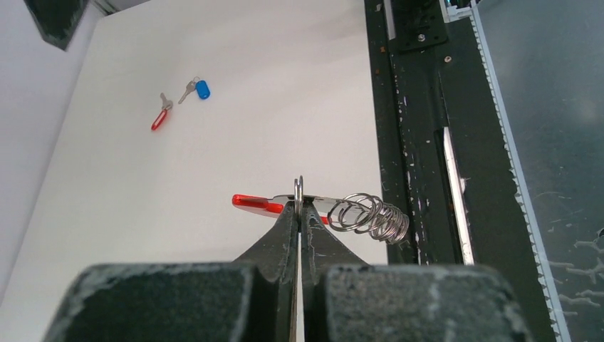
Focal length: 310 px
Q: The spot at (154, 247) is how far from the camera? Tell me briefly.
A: Somewhere near 49.5 cm.
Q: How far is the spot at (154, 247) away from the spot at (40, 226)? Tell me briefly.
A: Estimated: 30.1 cm.
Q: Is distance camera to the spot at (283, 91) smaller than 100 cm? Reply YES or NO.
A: YES
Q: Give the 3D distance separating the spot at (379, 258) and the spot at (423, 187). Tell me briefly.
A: Best guess: 10.4 cm.
